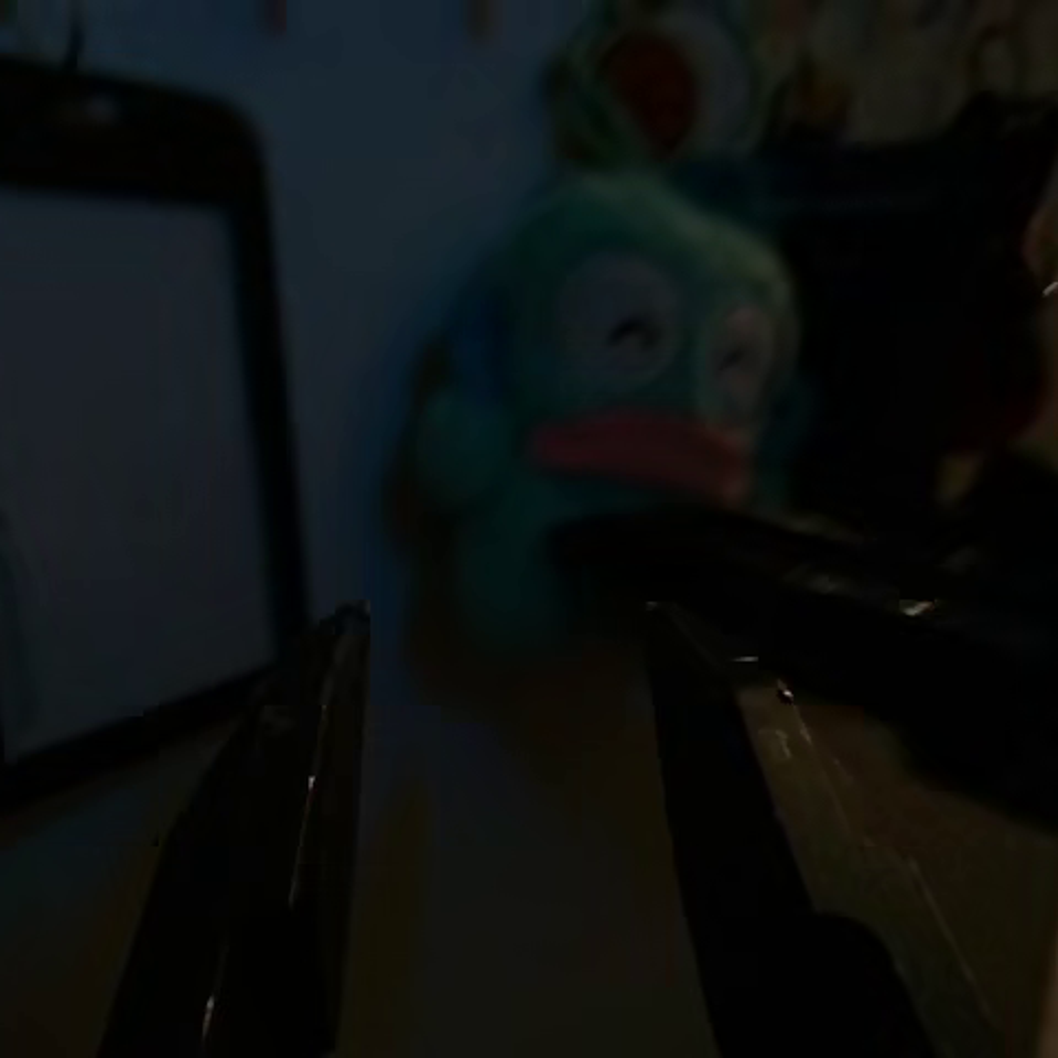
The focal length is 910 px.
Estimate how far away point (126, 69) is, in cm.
13.6
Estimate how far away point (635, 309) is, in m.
0.169
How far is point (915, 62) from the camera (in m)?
0.237
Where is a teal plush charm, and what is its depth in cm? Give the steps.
Pixel: (620, 373)
Edge pixels: (428, 503), (778, 262)
Span in pixels = sqrt((778 - 428)^2 + (503 - 262)^2) = 425 px
Actual span ≈ 8.4 cm
Depth = focal length * actual span / span in pixels = 910 * 8.4 / 425 = 18.0 cm
